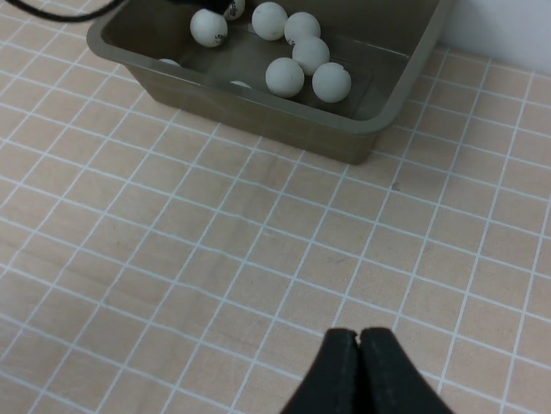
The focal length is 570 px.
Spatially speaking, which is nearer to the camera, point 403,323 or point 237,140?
point 403,323

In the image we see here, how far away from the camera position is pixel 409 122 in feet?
1.91

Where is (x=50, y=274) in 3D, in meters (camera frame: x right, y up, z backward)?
(-0.194, -0.059, -0.526)

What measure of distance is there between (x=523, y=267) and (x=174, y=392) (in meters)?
0.31

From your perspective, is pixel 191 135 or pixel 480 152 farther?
pixel 191 135

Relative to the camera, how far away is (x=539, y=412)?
41.2 cm

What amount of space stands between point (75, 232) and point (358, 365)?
1.612 ft

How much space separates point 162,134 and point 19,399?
0.27 m

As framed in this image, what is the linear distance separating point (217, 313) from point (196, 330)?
0.069 feet

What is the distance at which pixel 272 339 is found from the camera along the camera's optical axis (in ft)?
1.54

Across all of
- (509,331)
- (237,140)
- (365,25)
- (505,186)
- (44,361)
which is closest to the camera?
(509,331)

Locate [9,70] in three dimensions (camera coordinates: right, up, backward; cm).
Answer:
(-29.1, 15.0, -67.8)

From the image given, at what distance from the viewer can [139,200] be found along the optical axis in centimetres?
56.1

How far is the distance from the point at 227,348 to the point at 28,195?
255mm

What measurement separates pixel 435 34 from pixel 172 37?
29.0cm

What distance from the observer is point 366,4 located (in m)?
0.62

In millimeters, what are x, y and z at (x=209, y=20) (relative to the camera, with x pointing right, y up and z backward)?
(-70, 201, -641)

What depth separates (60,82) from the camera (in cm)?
66.0

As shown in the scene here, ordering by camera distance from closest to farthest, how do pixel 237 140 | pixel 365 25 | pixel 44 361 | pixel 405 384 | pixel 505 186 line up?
pixel 405 384 < pixel 44 361 < pixel 505 186 < pixel 237 140 < pixel 365 25

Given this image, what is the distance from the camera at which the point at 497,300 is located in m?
0.46

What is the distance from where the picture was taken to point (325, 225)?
20.61 inches

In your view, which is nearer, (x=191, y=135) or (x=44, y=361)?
(x=44, y=361)

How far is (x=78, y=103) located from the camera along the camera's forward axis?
2.099 ft
